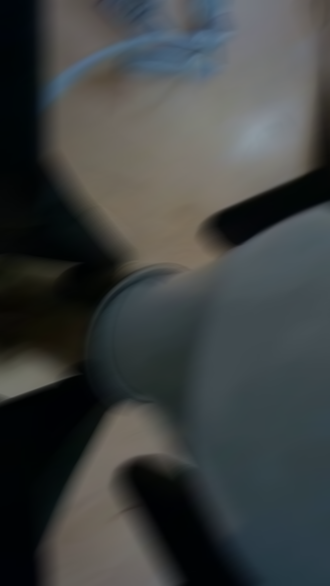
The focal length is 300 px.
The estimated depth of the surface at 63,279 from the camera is 95mm.
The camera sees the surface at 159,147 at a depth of 188mm.
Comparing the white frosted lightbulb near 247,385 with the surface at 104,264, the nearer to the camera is the white frosted lightbulb near 247,385.
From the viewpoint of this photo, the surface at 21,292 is 102mm away.
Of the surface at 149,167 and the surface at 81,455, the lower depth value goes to the surface at 81,455.
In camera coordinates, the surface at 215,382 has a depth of 43mm.
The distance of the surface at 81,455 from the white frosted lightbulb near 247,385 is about 52mm.
